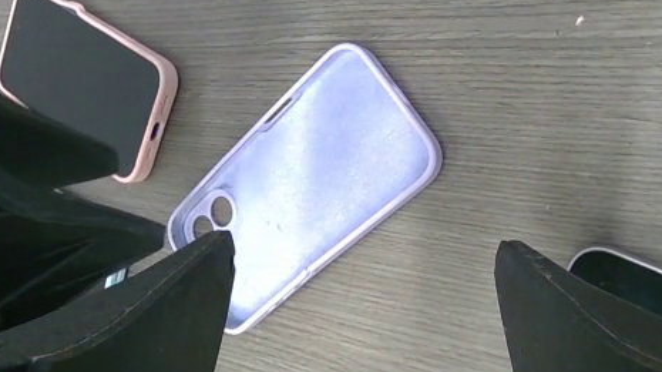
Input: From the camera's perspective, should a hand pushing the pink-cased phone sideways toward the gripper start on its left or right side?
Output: Left
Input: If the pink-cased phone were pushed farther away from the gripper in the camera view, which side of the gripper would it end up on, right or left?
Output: Left
